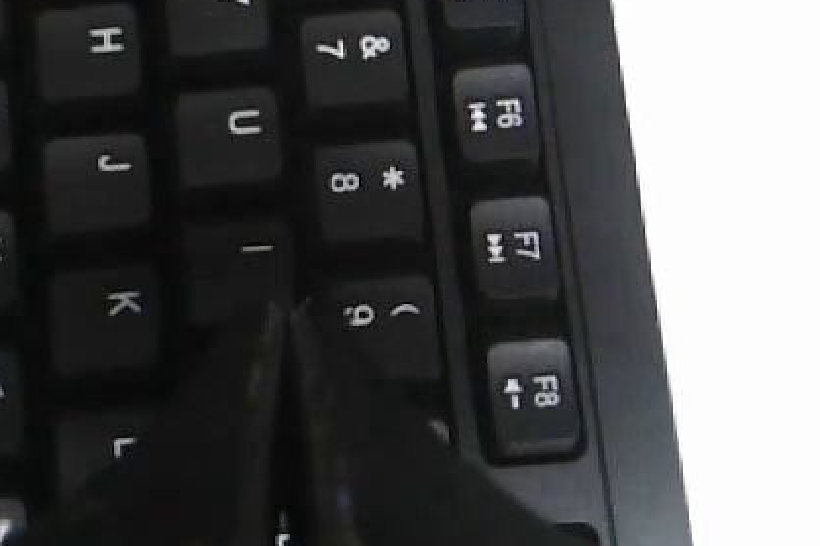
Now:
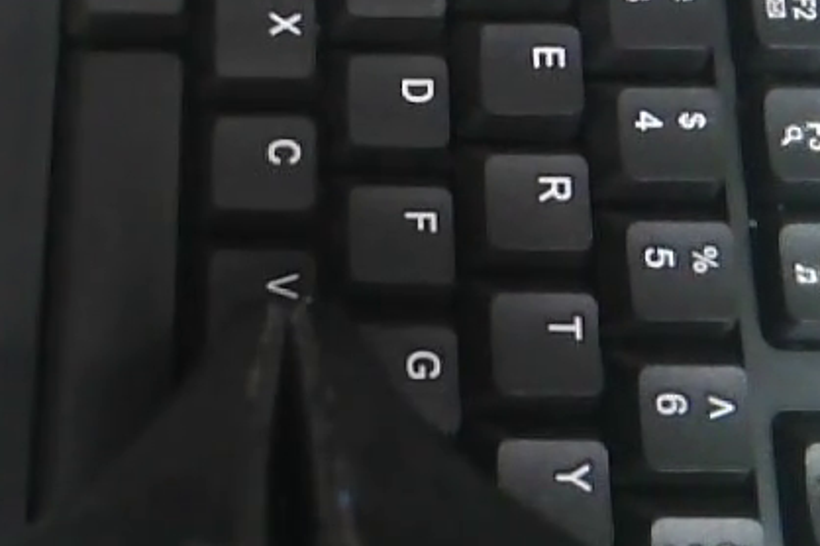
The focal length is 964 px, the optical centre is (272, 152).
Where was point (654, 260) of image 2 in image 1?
out of view
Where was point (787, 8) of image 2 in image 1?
out of view
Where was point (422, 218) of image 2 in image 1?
out of view
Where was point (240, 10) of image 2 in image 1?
out of view
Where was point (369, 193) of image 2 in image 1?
out of view
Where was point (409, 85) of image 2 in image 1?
out of view
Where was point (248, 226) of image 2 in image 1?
out of view
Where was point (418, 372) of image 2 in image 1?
out of view
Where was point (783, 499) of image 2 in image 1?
out of view
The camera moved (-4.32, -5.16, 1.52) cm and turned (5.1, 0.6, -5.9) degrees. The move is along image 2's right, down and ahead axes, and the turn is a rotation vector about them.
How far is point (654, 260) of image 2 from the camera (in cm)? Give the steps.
Match in image 1: out of view, so can't triangulate
Depth ≈ 12.9 cm
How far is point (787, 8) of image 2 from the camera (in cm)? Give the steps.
Match in image 1: out of view, so can't triangulate
Depth ≈ 13.7 cm
